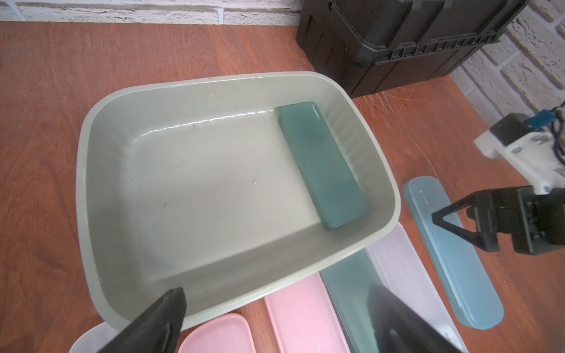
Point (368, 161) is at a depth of 29 cm.
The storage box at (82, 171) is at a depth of 19 cm.
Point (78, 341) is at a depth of 18 cm.
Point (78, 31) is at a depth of 33 cm.
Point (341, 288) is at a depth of 24 cm.
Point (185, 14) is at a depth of 39 cm.
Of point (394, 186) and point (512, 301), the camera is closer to point (394, 186).
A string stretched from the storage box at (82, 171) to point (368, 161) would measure 34 cm.
